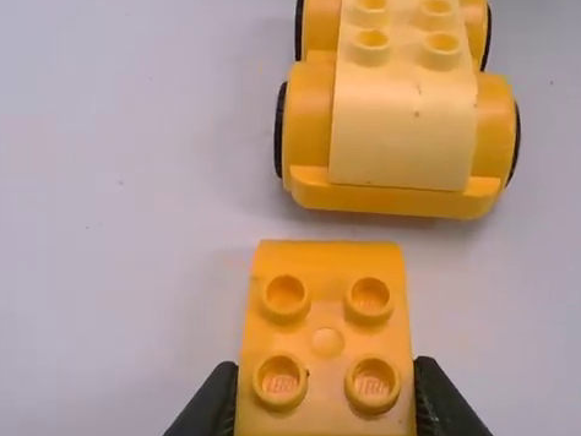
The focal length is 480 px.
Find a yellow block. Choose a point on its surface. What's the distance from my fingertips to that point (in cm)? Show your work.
Where the fingertips would meet: pixel (324, 390), depth ≈ 9.5 cm
Yellow block: pixel (326, 435), depth ≈ 8.0 cm
Ahead = object depth − fingertip depth = 8.0 − 9.5 = -1.5 cm
Right of the fingertips ≈ 0.0 cm
Down from the fingertips ≈ 0.2 cm
Distance = √(ahead² + right² + down²) = √((-1.5)² + 0.0² + 0.2²) = 1.5 cm
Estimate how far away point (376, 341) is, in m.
0.089
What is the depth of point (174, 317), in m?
0.114
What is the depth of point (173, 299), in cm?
11.7
